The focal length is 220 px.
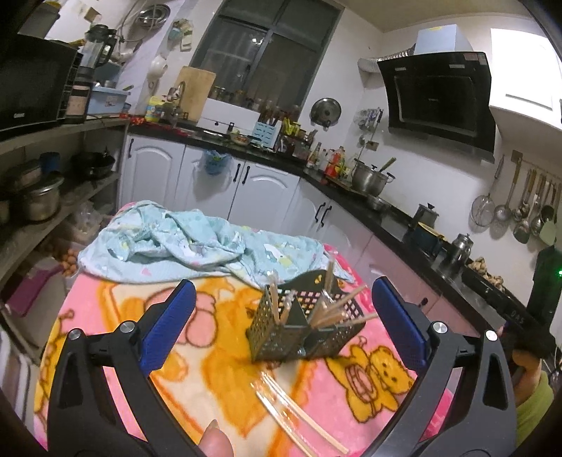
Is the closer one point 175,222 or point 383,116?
point 175,222

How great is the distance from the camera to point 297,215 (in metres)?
1.474

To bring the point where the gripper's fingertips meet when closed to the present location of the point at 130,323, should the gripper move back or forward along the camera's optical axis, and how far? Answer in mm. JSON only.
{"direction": "back", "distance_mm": 68}

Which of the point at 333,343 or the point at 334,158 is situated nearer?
the point at 333,343

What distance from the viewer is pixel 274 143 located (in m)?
1.880

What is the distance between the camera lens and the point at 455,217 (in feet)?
3.014

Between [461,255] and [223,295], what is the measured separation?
0.930 metres

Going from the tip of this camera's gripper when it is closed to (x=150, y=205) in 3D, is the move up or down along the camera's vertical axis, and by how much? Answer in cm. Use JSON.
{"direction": "up", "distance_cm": 9.2}

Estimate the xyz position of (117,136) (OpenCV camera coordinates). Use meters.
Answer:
(-1.038, -0.554, 1.005)

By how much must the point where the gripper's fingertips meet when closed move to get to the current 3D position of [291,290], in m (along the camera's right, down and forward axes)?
(0.017, 0.075, 0.213)

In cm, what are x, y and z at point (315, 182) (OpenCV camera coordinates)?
(21.7, -25.2, 131.8)

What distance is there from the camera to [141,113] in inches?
51.73

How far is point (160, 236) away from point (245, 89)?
1.790 metres

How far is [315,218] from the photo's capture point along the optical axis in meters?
1.232

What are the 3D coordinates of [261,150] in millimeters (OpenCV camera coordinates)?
(-159, -589, 1679)

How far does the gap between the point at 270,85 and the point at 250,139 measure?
2.039ft

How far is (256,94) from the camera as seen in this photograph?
5.740ft

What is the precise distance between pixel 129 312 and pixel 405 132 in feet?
5.914

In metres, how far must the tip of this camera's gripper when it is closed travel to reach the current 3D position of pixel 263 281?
0.378

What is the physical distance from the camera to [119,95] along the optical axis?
804 mm

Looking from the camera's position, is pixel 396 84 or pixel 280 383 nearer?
pixel 280 383

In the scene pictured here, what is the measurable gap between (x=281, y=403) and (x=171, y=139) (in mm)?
1401

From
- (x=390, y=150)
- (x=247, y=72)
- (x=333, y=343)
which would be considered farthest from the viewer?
(x=247, y=72)

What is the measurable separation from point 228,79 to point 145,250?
6.176 ft

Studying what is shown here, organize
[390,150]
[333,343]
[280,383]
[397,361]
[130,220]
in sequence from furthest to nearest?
[390,150] → [130,220] → [397,361] → [333,343] → [280,383]

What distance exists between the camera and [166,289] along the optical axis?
375 mm

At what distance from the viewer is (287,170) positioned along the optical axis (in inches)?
58.26
